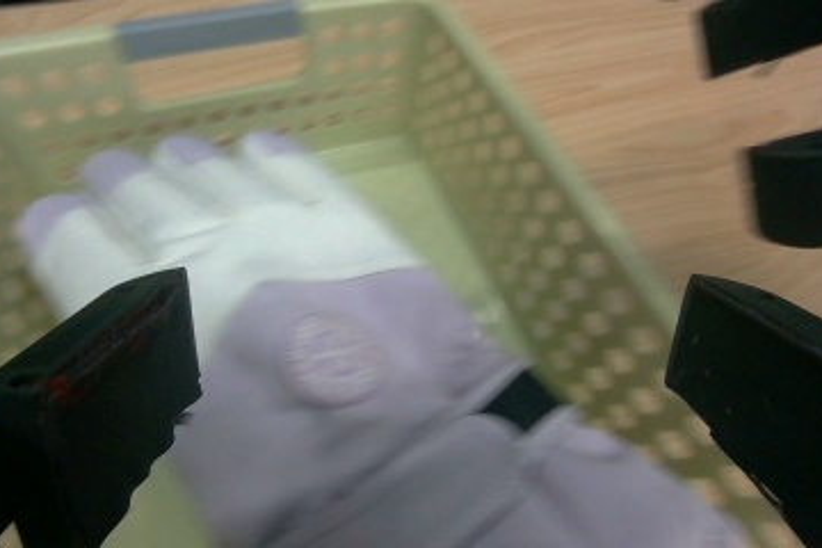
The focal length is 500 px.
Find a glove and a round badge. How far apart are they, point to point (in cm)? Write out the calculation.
Glove: at (336, 450), depth ≈ 12.9 cm
Round badge: at (336, 364), depth ≈ 13.8 cm
Gap across the image ≈ 2.1 cm
Depth gap = 13.8 − 12.9 = 0.9 cm
Straight-line distance = √(gap across the image² + depth gap²) = √(2.1² + 0.9²) = 2.3 cm
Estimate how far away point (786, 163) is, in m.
0.092
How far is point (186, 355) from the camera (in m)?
0.082
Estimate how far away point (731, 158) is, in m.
0.308
